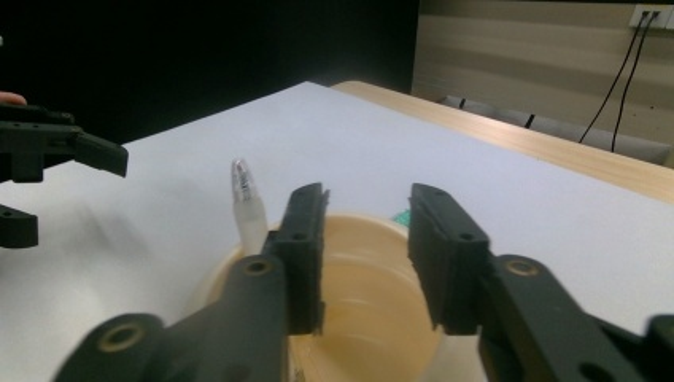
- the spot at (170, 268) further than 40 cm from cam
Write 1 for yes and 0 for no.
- 0
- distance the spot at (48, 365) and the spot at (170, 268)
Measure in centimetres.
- 8.7 cm
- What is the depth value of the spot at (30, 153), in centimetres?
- 24.5 cm
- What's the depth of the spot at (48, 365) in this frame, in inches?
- 8.1 in
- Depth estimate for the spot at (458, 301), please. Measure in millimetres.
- 77 mm
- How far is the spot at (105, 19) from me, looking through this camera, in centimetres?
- 57.0 cm
